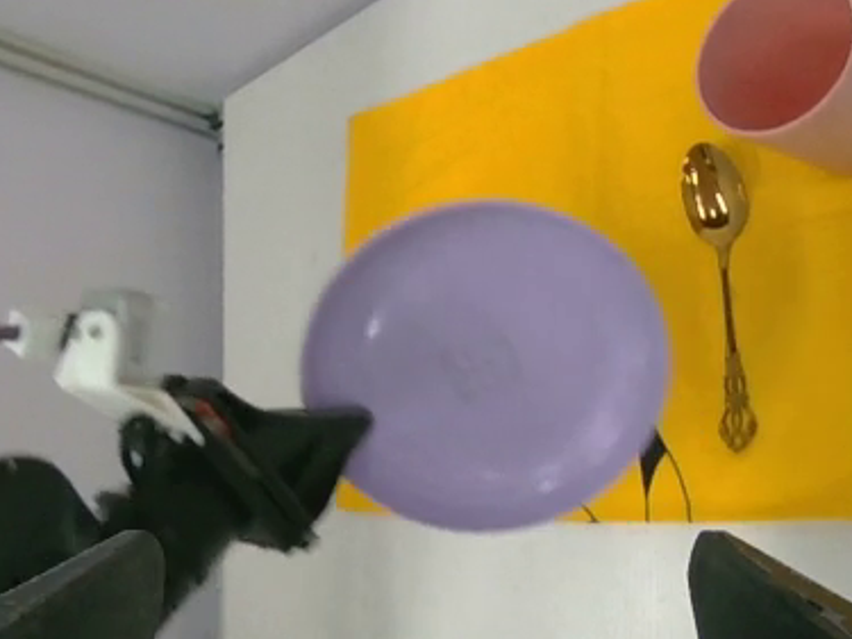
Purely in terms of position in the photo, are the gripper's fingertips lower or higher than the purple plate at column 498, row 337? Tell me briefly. The gripper's fingertips are lower in the photo.
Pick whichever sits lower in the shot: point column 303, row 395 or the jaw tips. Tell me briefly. The jaw tips are lower in the shot.
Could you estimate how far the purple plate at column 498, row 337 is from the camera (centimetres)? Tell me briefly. Around 49.9 cm.
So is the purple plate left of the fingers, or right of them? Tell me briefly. Hmm, right.
